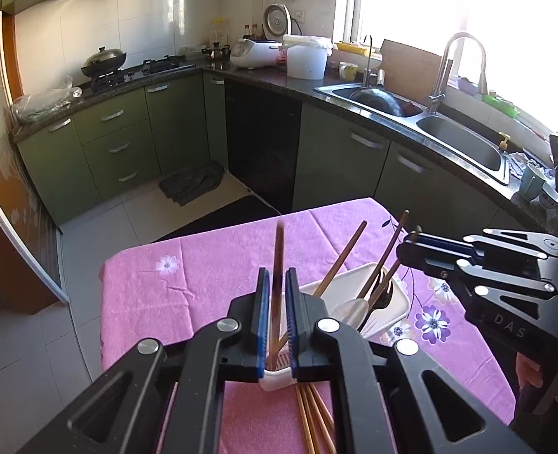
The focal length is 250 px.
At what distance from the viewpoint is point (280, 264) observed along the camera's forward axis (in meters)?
0.133

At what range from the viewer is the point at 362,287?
23.2 centimetres

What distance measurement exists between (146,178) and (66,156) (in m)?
0.622

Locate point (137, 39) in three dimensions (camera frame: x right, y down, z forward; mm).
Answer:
(-1066, -1389, 1280)

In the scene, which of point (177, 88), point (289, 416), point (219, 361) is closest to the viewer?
point (219, 361)

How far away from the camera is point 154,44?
4.609 ft

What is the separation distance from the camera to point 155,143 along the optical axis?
58.03 inches

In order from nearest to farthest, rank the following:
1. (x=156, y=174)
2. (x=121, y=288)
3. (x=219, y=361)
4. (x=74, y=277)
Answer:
1. (x=219, y=361)
2. (x=121, y=288)
3. (x=74, y=277)
4. (x=156, y=174)

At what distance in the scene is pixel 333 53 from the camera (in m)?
1.209

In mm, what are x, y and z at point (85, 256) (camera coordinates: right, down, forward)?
(-1172, 199, 1209)

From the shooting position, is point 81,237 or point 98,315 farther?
point 81,237

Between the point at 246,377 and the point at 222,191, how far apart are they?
1.697 m

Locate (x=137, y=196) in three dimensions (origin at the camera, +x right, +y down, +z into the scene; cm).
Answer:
(-101.8, -20.8, 161.5)

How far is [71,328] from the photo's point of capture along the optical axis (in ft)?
2.911

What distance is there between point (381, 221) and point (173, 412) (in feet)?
1.729

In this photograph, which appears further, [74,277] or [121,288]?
[74,277]

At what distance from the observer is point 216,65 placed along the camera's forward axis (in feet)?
4.461

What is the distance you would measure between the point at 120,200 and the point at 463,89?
2.176m

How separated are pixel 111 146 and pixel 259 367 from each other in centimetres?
165.6

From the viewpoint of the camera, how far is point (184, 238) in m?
0.449

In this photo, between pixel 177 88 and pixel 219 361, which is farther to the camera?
pixel 177 88

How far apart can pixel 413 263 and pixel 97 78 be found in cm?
186.5

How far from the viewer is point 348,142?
84.9 centimetres
